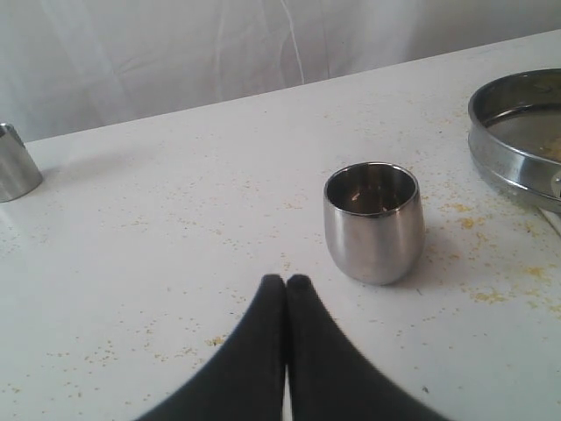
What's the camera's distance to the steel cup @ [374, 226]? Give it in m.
0.284 m.
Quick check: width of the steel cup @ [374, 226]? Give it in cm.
6.9 cm.
